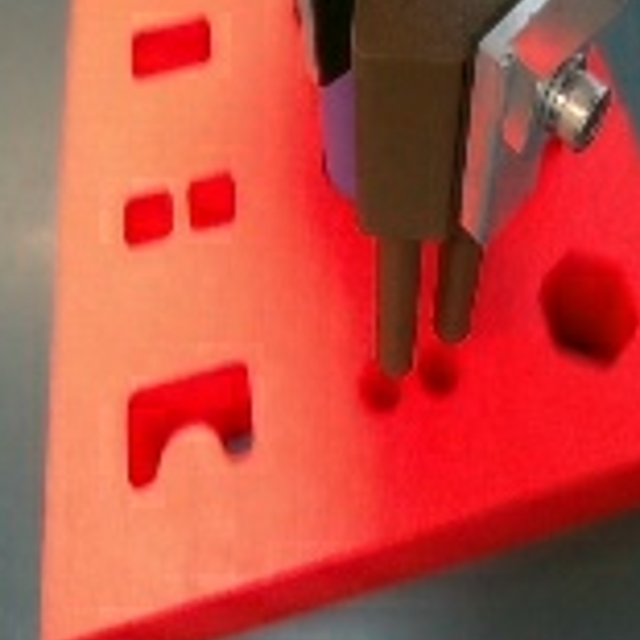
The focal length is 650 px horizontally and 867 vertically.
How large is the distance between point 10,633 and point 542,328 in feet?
0.697

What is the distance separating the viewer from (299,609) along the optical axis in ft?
0.782

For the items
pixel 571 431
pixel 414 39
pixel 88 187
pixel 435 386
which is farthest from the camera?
pixel 88 187

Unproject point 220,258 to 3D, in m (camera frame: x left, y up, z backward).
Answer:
(0.037, 0.018, -0.247)

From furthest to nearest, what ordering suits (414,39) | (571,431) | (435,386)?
(435,386) → (571,431) → (414,39)

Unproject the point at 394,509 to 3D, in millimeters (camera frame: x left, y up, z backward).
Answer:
(-24, -45, -206)

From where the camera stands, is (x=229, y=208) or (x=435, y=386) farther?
(x=229, y=208)

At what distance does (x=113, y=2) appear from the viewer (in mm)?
305

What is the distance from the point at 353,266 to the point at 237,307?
1.71 inches

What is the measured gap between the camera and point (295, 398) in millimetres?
223

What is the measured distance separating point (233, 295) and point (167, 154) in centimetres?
6.0

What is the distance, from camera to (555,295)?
0.800ft

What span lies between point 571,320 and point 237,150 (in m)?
0.146

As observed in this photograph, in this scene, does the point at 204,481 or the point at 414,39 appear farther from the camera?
the point at 204,481

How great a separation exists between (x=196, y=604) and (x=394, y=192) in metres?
0.123

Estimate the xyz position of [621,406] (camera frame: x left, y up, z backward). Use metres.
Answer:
(-0.101, -0.022, -0.209)

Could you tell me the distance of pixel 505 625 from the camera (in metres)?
0.236

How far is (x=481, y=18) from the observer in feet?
0.372

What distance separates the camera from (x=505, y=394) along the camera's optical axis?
215 mm

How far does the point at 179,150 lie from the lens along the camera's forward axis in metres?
0.268

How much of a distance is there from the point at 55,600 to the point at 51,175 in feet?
0.599

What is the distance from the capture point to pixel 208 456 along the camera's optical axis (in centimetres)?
21.9
